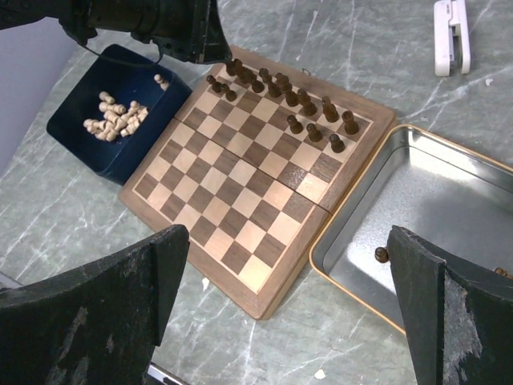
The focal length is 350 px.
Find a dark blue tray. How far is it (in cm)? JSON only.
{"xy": [123, 151], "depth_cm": 48.5}
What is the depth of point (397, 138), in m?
0.387
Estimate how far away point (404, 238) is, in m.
0.126
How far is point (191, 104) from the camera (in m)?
0.516
